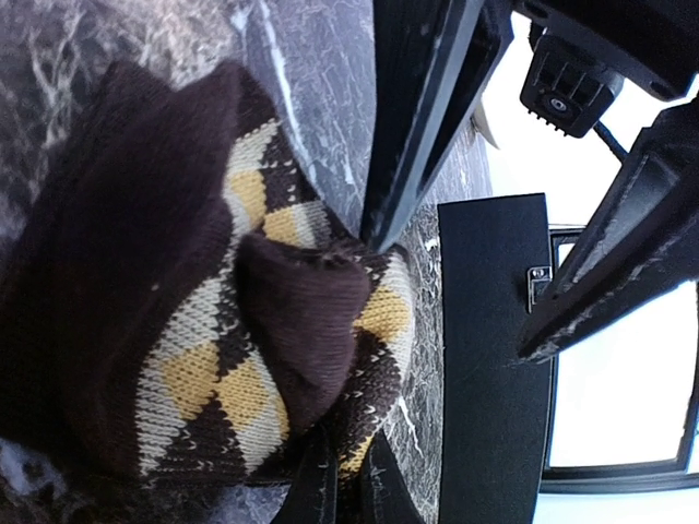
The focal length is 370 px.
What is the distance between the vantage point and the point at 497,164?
579 mm

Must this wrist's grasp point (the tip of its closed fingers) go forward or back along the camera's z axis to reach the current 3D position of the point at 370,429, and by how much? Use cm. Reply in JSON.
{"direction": "back", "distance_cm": 2.0}

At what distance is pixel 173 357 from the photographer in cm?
6.3

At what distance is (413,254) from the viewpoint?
0.658 ft

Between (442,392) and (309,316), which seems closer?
(309,316)

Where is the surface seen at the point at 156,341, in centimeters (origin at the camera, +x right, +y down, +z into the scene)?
(-3.3, 1.4, 6.0)

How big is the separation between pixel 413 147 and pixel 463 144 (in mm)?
326

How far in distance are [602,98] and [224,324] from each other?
0.155 meters

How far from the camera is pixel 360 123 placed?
154 millimetres

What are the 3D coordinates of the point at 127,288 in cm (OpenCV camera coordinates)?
(-3.5, 0.5, 5.6)

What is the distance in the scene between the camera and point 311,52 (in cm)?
12.2

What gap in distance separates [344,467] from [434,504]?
0.234m

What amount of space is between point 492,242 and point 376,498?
0.687 feet

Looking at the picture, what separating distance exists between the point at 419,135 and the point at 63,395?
7.8 centimetres

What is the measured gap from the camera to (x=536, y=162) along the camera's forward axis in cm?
54.4

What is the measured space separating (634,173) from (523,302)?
165 mm

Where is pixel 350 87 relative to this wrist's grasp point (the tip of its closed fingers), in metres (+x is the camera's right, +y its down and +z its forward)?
(0.004, -0.125, 0.053)

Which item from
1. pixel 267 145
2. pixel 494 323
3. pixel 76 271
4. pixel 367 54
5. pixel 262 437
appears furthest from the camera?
pixel 494 323

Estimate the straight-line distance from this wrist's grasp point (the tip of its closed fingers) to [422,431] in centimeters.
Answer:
13.7

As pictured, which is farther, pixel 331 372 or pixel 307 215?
pixel 307 215

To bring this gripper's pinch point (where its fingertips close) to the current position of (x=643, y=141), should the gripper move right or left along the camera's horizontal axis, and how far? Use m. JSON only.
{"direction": "right", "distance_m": 0.082}

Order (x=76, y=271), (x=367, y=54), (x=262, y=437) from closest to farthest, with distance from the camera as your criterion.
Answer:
(x=76, y=271)
(x=262, y=437)
(x=367, y=54)

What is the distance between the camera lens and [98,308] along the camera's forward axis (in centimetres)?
5.2

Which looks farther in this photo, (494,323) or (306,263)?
(494,323)

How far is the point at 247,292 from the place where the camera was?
8.0 centimetres

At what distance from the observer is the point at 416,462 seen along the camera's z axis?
19.9 cm

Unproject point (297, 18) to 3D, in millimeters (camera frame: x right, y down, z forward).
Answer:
(-15, -88, 115)
